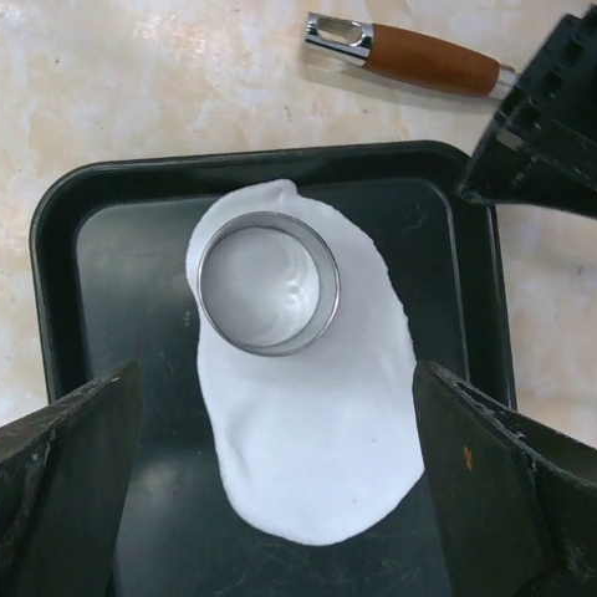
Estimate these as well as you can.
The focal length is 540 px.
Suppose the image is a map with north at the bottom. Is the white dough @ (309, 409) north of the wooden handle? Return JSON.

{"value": "yes"}

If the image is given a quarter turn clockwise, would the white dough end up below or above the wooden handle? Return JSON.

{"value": "above"}

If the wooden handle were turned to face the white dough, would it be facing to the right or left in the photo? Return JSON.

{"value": "left"}

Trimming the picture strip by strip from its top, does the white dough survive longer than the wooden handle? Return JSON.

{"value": "yes"}

